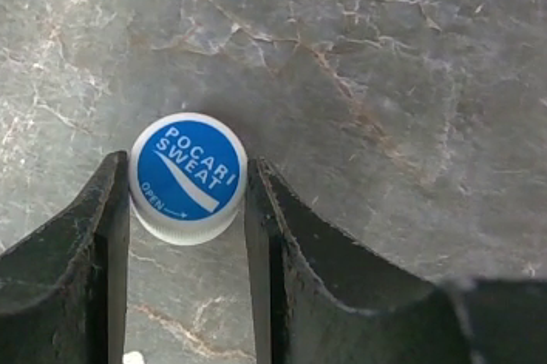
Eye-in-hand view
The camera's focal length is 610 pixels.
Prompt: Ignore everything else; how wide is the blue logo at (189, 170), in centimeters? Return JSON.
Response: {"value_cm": 2.4}

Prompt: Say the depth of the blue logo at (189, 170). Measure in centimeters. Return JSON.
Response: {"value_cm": 14.4}

